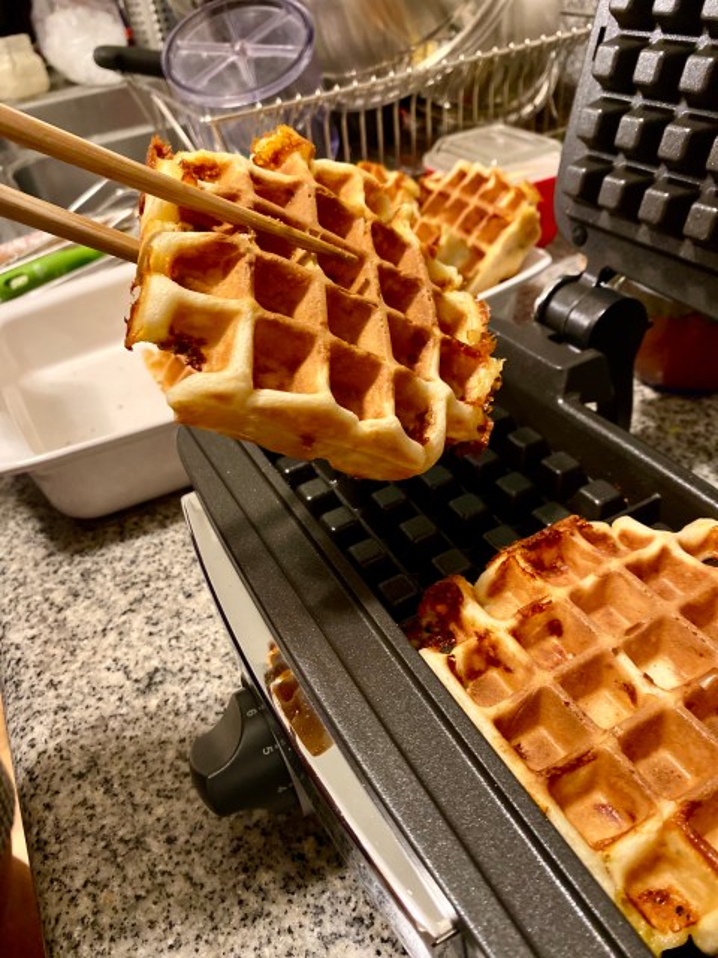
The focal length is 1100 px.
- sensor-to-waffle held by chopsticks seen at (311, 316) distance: 34.9 cm
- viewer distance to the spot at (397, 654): 33.3 cm
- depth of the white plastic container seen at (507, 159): 62.0 cm
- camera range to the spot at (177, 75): 58.8 cm
